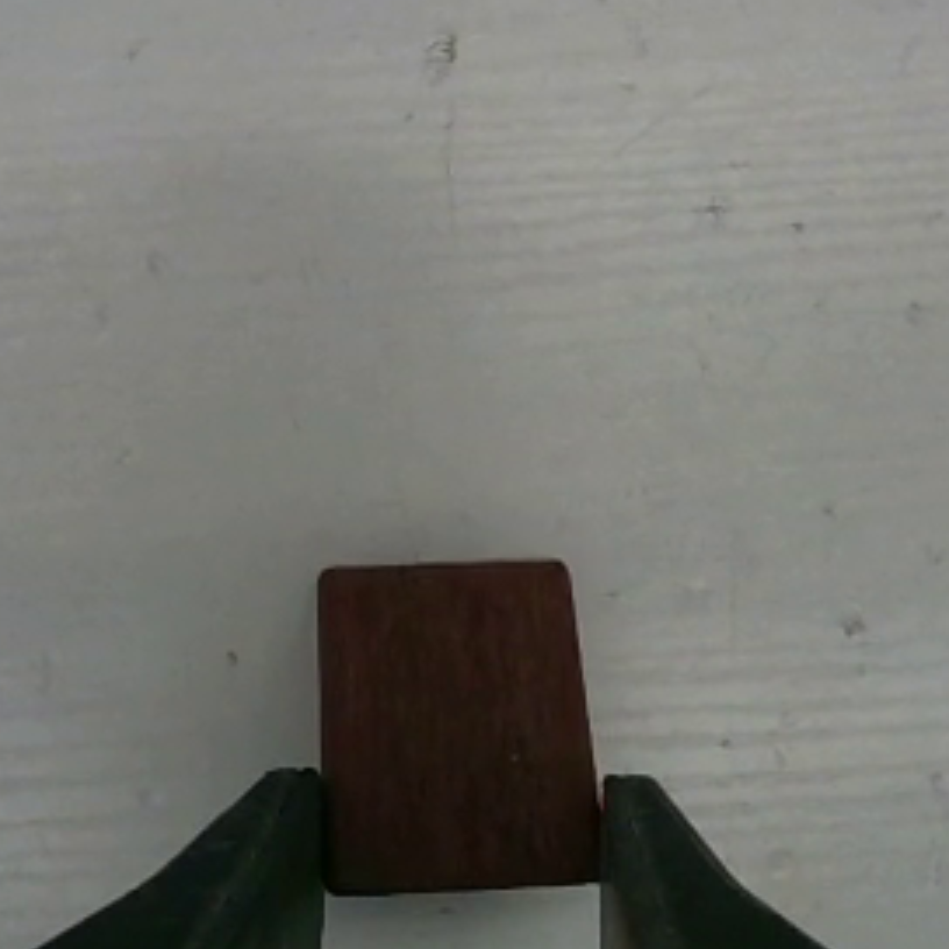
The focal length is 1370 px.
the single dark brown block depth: 14.9 centimetres
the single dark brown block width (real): 2.9 centimetres
